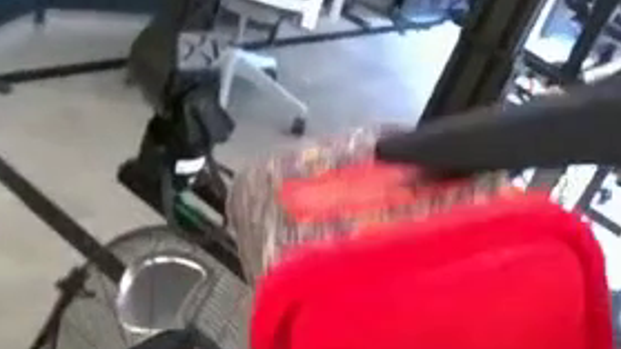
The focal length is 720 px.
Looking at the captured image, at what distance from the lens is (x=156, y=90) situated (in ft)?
2.19

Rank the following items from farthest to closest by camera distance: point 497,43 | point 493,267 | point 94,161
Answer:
point 94,161 > point 497,43 > point 493,267

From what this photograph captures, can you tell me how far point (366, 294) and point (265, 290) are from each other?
0.01 metres

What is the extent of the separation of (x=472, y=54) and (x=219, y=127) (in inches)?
11.06

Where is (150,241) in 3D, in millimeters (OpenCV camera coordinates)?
(-262, 112, 1224)

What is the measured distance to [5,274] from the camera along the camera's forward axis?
1734 mm

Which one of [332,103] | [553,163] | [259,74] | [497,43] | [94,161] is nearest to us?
[553,163]

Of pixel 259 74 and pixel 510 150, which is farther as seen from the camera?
pixel 259 74

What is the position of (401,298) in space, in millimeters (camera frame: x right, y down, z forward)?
(11, 15, 87)

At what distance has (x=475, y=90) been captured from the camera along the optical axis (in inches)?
19.58

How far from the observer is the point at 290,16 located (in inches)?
101.21

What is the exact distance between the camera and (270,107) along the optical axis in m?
2.88

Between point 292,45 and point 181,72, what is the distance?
2.90 meters

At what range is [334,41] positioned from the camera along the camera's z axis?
147.53 inches

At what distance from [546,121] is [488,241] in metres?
0.03

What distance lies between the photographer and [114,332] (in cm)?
126.2

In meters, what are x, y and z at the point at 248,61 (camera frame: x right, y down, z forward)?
(-0.230, -0.427, 2.857)

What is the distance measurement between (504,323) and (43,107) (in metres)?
2.50

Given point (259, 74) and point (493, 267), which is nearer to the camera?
point (493, 267)

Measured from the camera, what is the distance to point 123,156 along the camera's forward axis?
7.656 feet

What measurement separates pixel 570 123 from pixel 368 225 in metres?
0.04

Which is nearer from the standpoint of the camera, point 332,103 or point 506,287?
point 506,287

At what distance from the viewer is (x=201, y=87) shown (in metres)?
0.66
